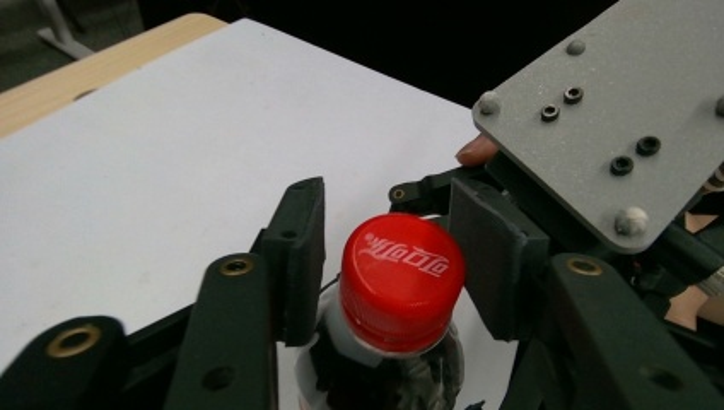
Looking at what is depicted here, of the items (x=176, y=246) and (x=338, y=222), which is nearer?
(x=176, y=246)

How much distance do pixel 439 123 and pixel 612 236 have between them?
380 mm

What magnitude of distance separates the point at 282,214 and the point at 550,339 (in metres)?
0.064

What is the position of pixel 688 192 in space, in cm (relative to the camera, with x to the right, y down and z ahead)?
(9.5, -0.4, 10.7)

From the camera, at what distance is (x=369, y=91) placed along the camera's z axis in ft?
1.610

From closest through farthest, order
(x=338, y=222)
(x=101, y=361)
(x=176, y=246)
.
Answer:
(x=101, y=361)
(x=176, y=246)
(x=338, y=222)

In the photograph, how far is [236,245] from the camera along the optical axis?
0.316 m

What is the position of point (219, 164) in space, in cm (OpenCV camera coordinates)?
(-14.3, -4.0, 37.0)

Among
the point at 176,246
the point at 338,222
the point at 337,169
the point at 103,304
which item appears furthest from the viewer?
the point at 337,169

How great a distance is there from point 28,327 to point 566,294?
33.2cm

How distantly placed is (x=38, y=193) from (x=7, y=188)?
25 millimetres

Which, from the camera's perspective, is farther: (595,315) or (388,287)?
(388,287)

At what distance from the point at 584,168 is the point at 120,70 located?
1.761 feet

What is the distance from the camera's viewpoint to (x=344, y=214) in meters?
0.356

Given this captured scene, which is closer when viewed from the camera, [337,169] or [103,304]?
[103,304]

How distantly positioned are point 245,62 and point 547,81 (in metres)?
0.444

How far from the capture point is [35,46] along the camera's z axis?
1.423 meters

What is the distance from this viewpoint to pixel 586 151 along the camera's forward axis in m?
0.120

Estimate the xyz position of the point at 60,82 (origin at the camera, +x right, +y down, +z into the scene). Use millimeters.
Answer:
(-358, -146, 437)

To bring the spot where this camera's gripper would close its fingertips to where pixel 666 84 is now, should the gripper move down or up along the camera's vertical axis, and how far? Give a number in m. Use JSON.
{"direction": "up", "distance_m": 0.041}

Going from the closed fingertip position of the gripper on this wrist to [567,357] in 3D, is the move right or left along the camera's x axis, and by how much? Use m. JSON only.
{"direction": "right", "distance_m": 0.028}

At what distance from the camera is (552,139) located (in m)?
0.124

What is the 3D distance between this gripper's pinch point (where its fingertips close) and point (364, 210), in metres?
0.250

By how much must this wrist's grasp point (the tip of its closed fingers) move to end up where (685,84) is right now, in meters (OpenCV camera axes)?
(0.093, -0.040, 0.005)

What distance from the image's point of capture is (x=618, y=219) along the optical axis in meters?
0.109

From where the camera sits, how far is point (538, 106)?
0.129m

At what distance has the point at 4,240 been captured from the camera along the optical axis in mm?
289
